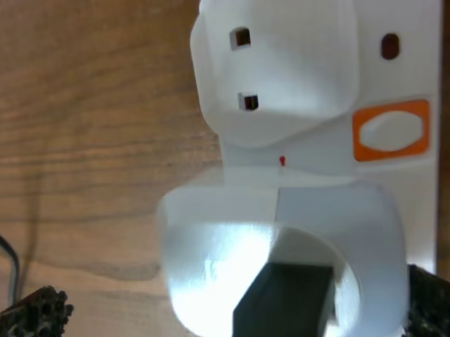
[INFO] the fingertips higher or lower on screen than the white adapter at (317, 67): lower
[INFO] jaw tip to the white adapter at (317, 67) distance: 73 mm
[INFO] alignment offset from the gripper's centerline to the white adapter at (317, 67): 29 mm to the right, 62 mm up
